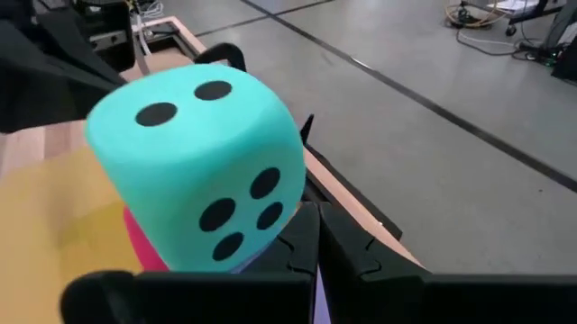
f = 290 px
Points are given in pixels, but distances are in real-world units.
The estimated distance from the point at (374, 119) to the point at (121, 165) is 68.8 inches.
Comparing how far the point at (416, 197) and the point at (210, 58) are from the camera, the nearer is the point at (210, 58).
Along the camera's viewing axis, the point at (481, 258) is 43.7 inches out.
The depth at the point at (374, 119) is 68.5 inches.
